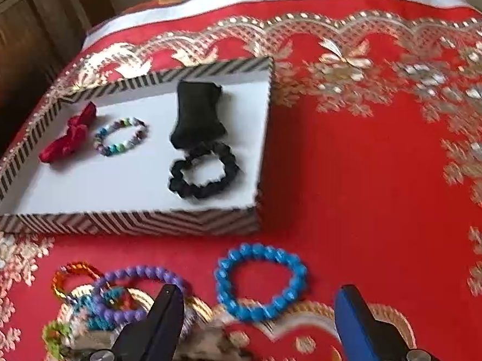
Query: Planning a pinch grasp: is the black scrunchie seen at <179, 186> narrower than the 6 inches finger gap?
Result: Yes
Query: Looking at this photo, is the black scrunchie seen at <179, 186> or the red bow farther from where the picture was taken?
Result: The red bow
